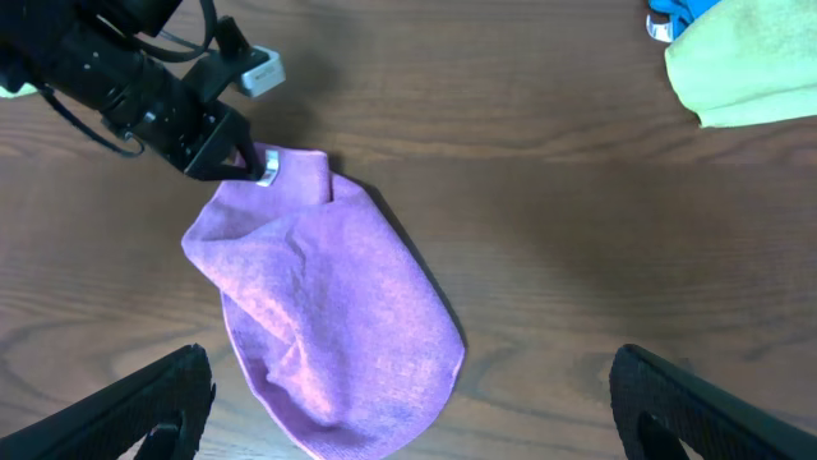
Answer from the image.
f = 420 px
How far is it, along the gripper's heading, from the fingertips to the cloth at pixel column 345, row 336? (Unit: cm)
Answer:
approx. 20 centimetres
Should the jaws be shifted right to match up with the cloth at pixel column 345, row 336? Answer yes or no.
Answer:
no
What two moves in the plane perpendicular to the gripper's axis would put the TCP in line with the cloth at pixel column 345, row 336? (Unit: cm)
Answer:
left 5 centimetres and down 15 centimetres
